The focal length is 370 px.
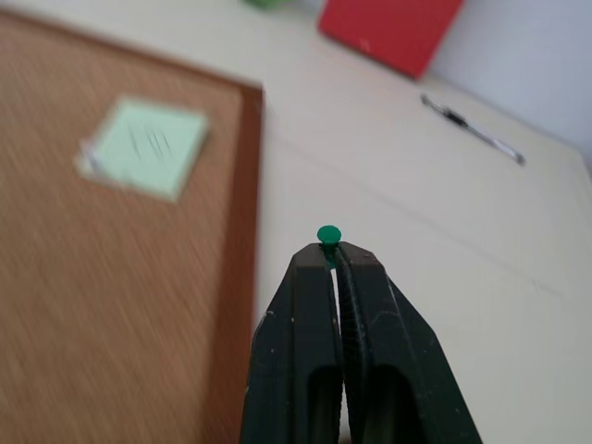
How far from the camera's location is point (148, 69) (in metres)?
0.287

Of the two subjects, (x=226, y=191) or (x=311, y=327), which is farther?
(x=226, y=191)

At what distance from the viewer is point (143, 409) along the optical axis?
0.125 m

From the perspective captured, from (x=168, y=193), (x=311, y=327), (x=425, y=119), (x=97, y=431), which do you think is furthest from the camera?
(x=425, y=119)

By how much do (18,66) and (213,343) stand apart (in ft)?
0.744

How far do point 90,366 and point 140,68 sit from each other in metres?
0.237

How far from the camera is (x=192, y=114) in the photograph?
264 millimetres

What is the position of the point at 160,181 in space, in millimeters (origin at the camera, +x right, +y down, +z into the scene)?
(-73, -22, 204)

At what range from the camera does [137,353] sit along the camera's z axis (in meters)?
0.136

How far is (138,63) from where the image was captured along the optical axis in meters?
0.288

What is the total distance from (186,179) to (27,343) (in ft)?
0.376

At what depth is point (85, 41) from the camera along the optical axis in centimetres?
28.4

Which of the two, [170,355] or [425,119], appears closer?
[170,355]

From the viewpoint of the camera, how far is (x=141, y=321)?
146 millimetres

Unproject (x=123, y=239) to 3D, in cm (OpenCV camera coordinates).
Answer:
(-7.9, 0.8, 17.0)

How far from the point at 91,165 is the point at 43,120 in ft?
0.148

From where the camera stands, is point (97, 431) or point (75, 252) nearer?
point (97, 431)

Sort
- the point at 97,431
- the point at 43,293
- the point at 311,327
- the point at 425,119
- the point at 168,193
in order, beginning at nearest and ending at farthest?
the point at 311,327 → the point at 97,431 → the point at 43,293 → the point at 168,193 → the point at 425,119

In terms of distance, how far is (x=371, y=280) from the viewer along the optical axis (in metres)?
0.074

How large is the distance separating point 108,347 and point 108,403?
20 mm

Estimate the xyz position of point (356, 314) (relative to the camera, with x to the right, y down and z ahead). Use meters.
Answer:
(0.012, 0.017, 0.068)

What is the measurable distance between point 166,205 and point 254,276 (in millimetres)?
62

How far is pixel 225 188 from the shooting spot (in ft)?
0.719
